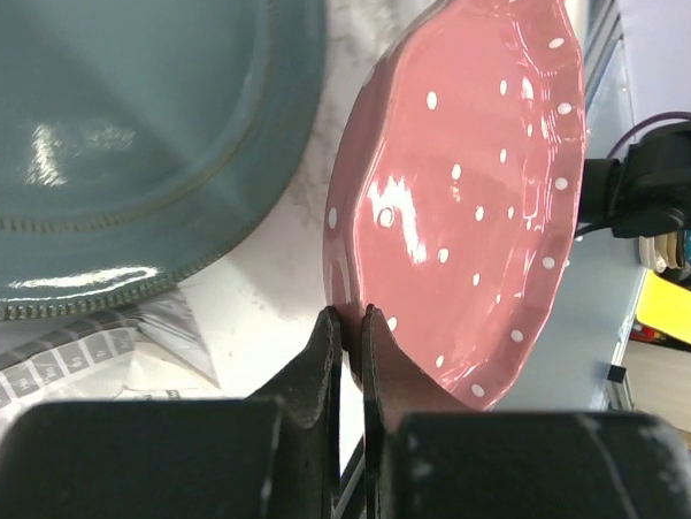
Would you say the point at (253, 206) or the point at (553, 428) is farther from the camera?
The point at (253, 206).
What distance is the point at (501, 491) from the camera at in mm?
Approx. 29 mm.
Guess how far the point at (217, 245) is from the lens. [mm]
Approx. 184 mm.
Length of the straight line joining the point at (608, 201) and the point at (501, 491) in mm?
Approx. 424 mm.
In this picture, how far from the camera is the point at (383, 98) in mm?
Approx. 130 mm.
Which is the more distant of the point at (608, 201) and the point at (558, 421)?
The point at (608, 201).
